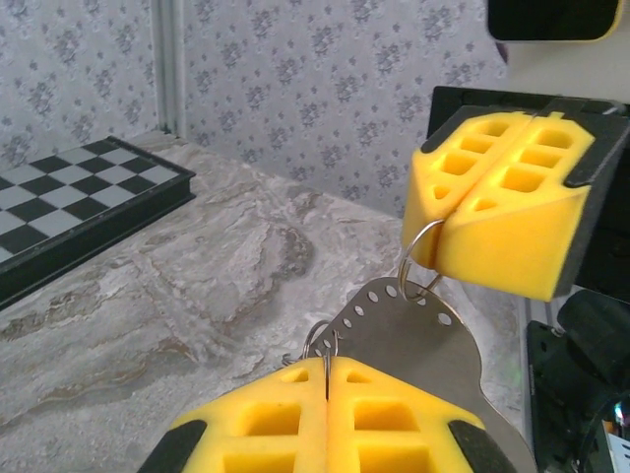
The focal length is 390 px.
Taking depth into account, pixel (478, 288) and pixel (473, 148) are 18.9 in apart.
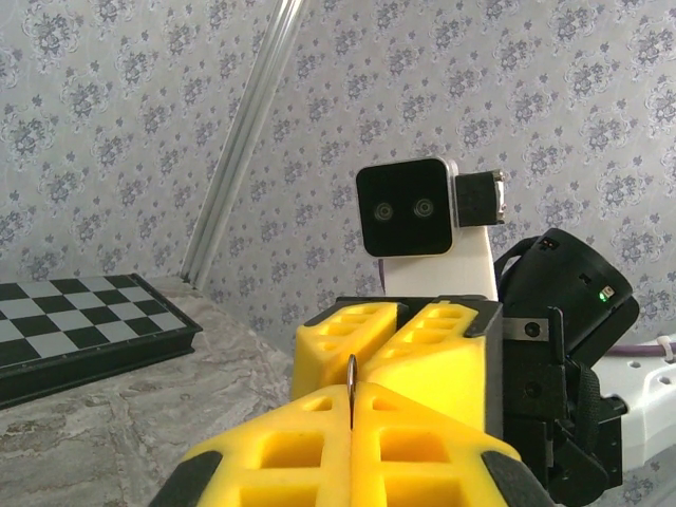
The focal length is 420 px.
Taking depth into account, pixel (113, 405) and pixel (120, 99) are 17.0 in apart.
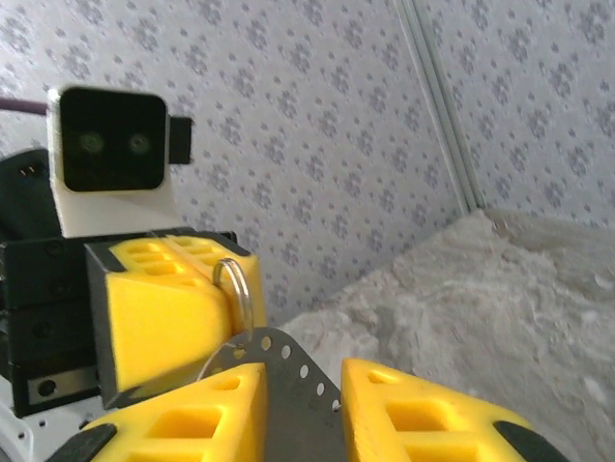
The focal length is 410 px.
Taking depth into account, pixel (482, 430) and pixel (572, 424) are 16.3 in apart.
